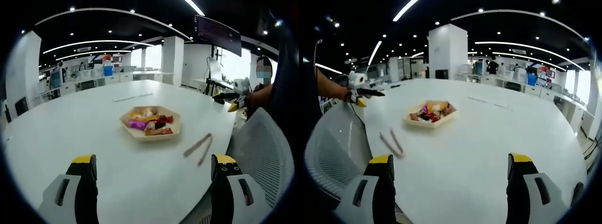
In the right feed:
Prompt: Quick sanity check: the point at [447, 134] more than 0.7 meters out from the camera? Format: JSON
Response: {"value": false}

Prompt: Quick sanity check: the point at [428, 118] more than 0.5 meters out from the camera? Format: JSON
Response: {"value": false}

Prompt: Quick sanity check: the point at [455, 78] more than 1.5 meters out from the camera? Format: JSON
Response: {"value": true}

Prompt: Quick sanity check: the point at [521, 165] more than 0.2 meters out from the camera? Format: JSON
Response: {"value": false}

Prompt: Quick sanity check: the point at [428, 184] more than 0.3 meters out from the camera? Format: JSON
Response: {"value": false}

